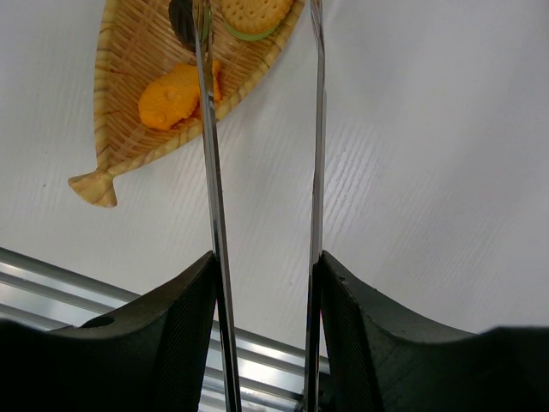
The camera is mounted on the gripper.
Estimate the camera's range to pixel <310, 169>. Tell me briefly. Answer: 26.3cm from the camera.
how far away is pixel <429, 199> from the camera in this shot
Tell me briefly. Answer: It's roughly 27.4cm from the lens.
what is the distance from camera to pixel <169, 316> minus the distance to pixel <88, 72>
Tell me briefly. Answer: Just about -16.0cm.
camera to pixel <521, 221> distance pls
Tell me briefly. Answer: Approximately 28.2cm.
